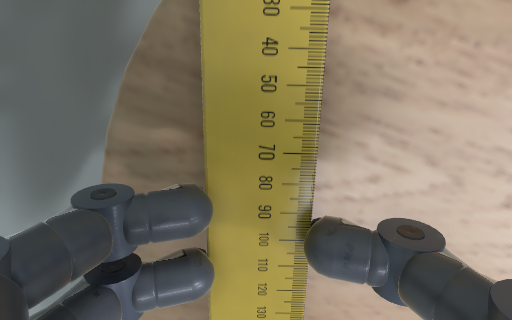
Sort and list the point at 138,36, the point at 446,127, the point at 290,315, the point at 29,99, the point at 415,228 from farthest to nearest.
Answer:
1. the point at 138,36
2. the point at 29,99
3. the point at 446,127
4. the point at 290,315
5. the point at 415,228

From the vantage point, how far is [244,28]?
94 mm

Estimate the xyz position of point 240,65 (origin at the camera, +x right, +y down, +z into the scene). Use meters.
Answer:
(-0.004, -0.026, 0.097)

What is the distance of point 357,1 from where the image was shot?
5.03 inches

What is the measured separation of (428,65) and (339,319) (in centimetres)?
12.7

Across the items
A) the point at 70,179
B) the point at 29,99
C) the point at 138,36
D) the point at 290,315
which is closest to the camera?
the point at 290,315

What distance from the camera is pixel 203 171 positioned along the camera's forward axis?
0.148 metres

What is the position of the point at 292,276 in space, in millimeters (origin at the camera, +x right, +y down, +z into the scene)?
(12, 40, 121)

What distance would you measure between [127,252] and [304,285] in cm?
6.0

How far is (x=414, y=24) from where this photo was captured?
13.1 centimetres

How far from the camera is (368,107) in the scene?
0.142 m

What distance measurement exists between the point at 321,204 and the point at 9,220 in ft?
0.707

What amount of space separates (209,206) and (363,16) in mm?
89

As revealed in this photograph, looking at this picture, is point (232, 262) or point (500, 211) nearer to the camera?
point (232, 262)

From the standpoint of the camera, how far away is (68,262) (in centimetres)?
7.9

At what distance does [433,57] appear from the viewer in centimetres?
13.6

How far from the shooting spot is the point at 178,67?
133mm

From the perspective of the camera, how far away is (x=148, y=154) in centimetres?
14.4

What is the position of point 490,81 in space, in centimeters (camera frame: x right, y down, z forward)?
(9.3, -3.1, 14.0)

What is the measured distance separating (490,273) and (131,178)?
174 mm

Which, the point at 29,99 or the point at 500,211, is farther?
the point at 29,99

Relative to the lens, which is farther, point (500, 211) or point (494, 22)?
point (500, 211)

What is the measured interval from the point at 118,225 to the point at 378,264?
7.1cm
